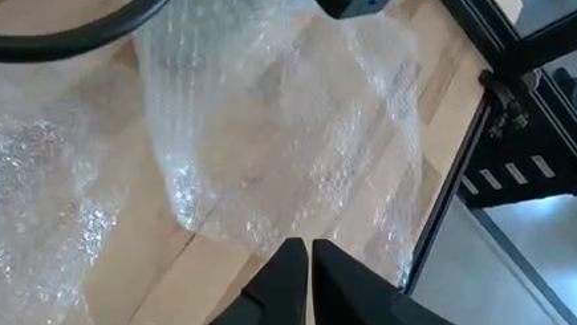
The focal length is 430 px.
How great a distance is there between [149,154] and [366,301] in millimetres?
266

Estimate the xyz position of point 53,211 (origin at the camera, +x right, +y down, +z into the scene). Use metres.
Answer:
(-0.149, 0.031, 0.265)

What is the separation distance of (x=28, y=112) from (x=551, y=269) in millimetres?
2201

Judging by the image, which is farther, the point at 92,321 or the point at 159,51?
the point at 159,51

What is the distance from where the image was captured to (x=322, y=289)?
8.7cm

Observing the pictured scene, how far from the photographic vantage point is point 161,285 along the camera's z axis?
28.8 centimetres

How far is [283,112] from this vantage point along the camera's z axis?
386 mm

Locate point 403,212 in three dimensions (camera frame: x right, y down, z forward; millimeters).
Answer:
(116, 51, 437)

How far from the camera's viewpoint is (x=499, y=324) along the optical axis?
1648mm

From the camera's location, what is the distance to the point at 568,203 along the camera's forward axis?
7.115 ft

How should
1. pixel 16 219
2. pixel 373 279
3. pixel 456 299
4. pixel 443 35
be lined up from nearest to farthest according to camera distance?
pixel 373 279
pixel 16 219
pixel 443 35
pixel 456 299

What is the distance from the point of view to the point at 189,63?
34.8 centimetres

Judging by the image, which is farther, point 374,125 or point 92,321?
point 374,125

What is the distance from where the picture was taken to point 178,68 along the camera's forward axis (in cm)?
34.1

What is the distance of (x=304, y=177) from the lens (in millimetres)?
380

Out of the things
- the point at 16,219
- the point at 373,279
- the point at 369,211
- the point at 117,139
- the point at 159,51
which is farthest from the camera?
the point at 369,211

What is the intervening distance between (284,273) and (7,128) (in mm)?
257

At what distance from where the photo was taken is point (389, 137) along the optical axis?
0.45m

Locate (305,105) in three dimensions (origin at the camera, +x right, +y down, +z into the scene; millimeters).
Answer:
(16, -52, 403)

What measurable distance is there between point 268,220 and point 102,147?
0.14 meters

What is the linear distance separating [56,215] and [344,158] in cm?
25.1

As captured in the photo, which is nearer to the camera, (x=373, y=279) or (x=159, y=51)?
(x=373, y=279)

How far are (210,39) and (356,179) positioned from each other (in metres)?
0.18
